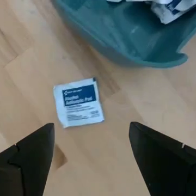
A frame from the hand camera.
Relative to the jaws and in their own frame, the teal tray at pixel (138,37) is 6 cm to the right, 5 cm up and 10 cm forward.
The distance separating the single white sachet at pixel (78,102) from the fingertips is 8 cm.
